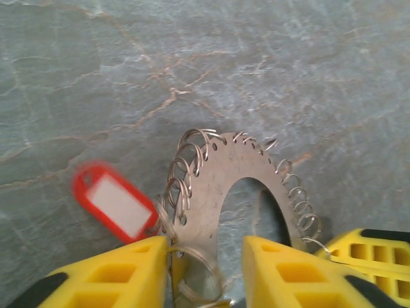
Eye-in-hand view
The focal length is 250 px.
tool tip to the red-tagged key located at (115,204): 5.0 centimetres
